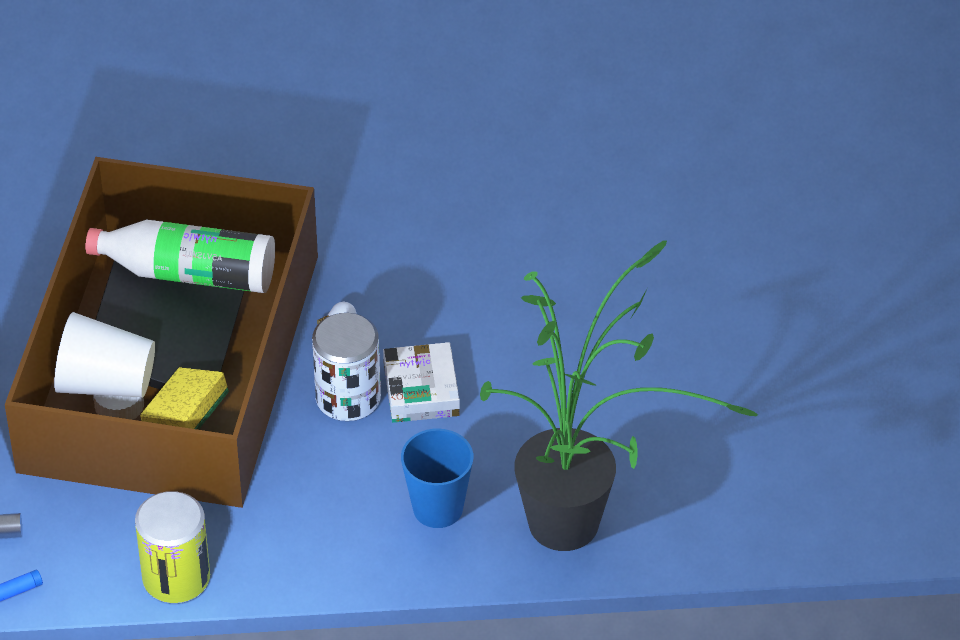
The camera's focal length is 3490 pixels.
Query: Could you tell me how far apart the cup at <102, 360> and the can at <346, 366> really are, in feet? Roughly is fine.
Result: 1 ft
Query: How far is point <40, 355> from where the picture was taken, in feet? Roughly is fine.
Result: 13 ft
Query: Let me know the depth of the cup at <102, 360>. (in feet) Roughly is fine.
Result: 13 ft
Query: Find the distance between point <225, 364> and point <695, 401>. (in feet) Roughly is fine.
Result: 2 ft
Query: Point <40, 355> to point <592, 67>, how far, in feet? Roughly is fine.
Result: 3 ft
